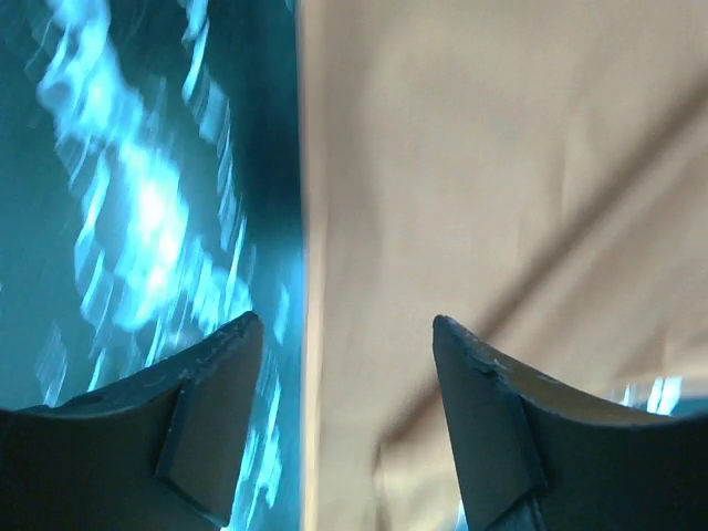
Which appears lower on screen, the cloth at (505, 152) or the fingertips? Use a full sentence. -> In the picture, the fingertips appear lower than the cloth at (505, 152).
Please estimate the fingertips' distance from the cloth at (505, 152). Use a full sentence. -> The straight-line distance between the gripper tips and the cloth at (505, 152) is 11.1 cm.
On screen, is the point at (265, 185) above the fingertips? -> Yes.
